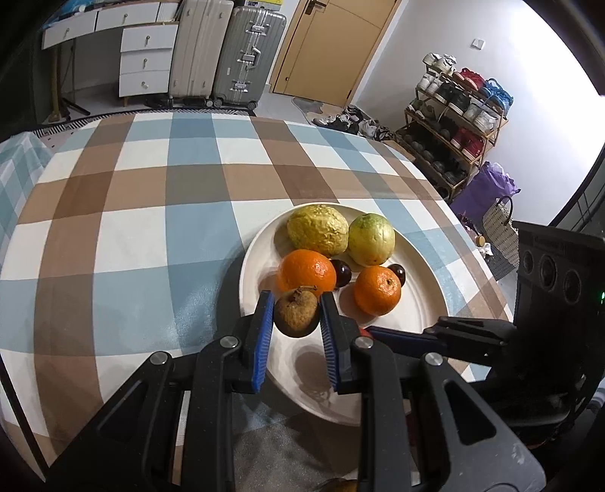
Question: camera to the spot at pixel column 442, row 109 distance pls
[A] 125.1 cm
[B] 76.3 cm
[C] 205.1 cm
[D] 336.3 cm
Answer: A

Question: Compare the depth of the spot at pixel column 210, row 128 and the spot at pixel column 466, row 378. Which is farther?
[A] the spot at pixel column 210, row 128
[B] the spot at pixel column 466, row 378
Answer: A

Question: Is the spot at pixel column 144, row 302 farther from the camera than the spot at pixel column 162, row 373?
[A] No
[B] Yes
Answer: B

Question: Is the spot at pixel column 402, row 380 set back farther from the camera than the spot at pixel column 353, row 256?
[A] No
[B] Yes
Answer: A

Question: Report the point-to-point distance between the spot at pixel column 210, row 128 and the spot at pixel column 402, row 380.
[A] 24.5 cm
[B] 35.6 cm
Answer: B

